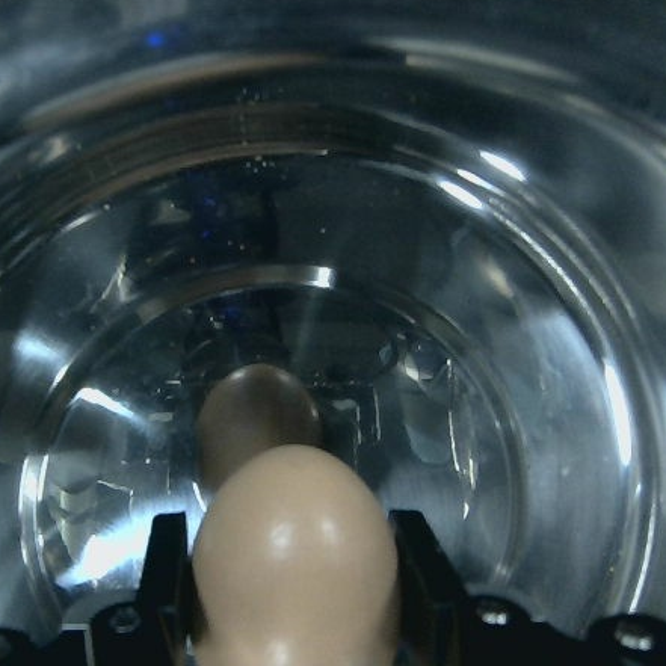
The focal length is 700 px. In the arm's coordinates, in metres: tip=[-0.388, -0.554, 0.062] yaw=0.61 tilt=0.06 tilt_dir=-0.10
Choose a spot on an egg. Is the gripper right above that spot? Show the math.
Egg: at (293, 559)
Spot straight below the gripper: (286, 556)
Gap right in the picture ≈ -0.002 m
Gap up in the picture ≈ 0.016 m
Picture right, in the arm's axes = (cos(yaw), sin(yaw)) = (cos(0.61), sin(0.61)) = (0.820, 0.573)
Picture up, in the arm's axes = (-sin(yaw), cos(yaw)) = (-0.573, 0.820)
Move = gap right × picture right + gap up × picture up = -0.002 × (0.820, 0.573) + 0.016 × (-0.573, 0.820) = (-0.011, 0.012) m
New position = tip + move = (-0.388, -0.554) + (-0.011, 0.012) = (-0.399, -0.542) m
Length of the move = √((-0.011)² + 0.012²) = 0.016 m
Lined up (within 0.02 m)? 0.016 < 0.02, so yes
